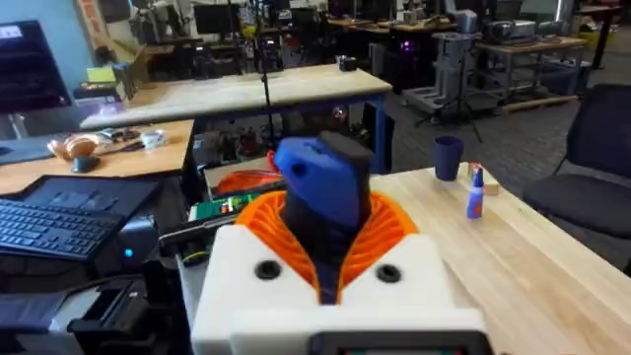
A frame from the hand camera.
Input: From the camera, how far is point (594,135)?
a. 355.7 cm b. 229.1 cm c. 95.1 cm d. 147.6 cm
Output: d. 147.6 cm
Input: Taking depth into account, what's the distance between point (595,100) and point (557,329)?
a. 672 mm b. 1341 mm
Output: b. 1341 mm
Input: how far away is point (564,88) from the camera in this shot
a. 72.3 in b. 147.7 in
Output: b. 147.7 in
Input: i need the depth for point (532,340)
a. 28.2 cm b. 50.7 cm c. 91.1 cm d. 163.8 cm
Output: b. 50.7 cm
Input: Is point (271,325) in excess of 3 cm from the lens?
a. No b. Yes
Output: b. Yes
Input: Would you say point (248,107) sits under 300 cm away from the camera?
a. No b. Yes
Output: b. Yes
